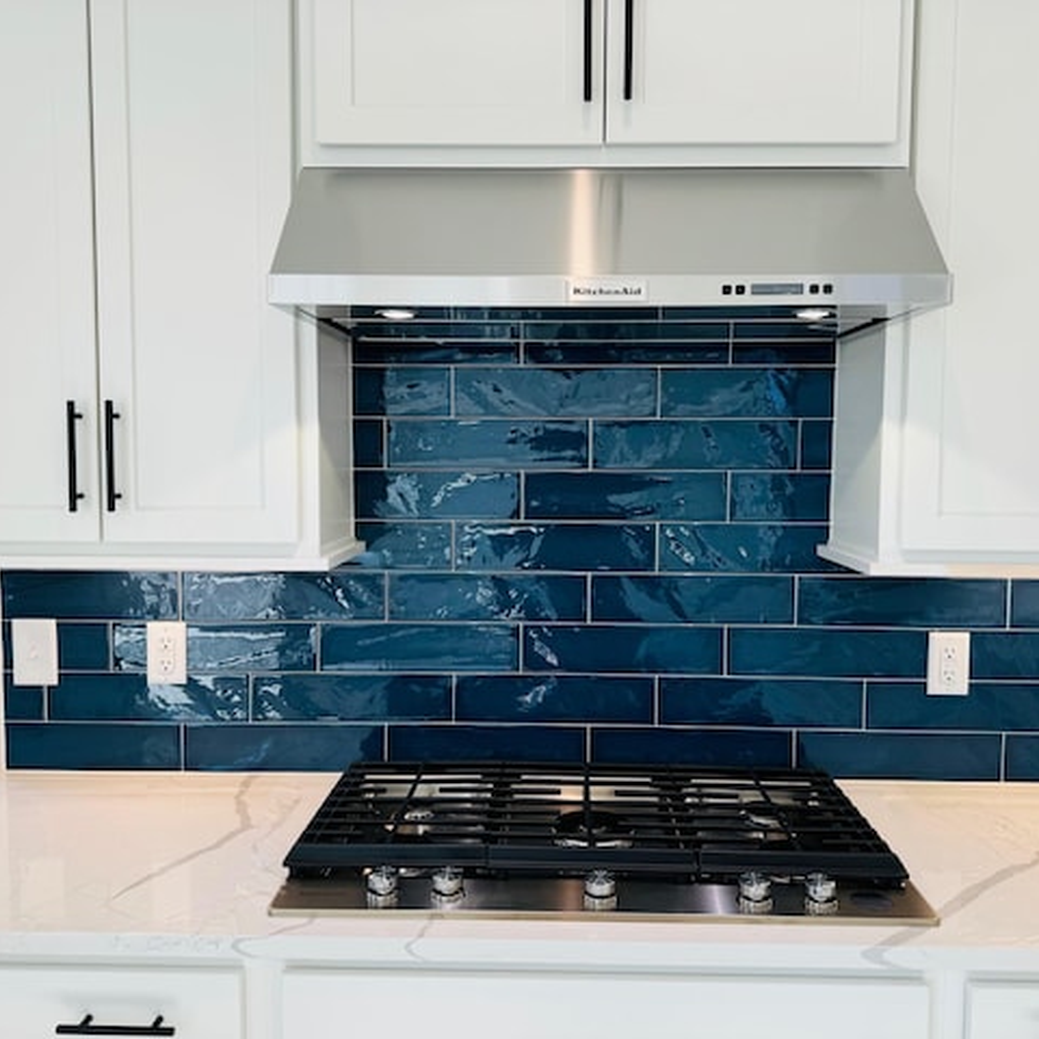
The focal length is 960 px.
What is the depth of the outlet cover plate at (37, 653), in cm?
197.5
